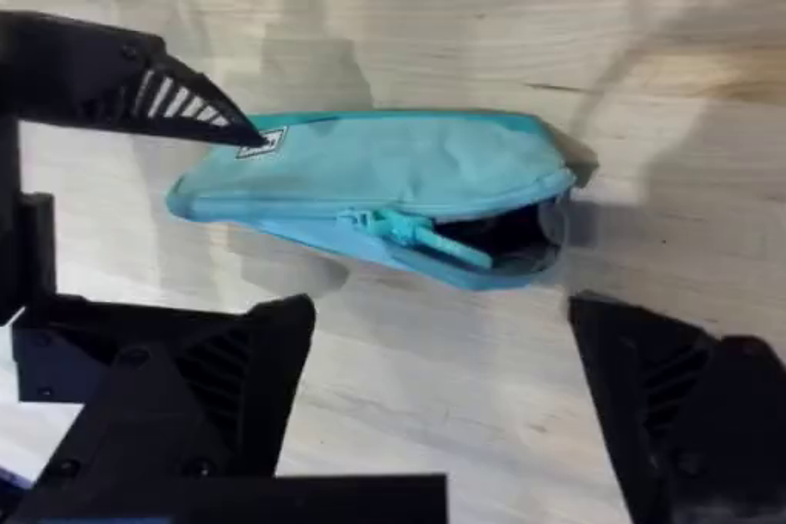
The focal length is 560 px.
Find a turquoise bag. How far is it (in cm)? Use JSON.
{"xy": [419, 191], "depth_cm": 26.2}
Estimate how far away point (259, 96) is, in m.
0.381
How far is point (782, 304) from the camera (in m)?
0.295
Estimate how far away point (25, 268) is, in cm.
26.1
